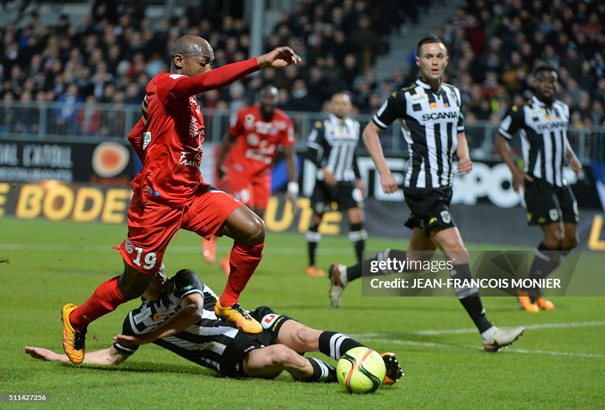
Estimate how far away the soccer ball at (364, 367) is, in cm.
1064.1
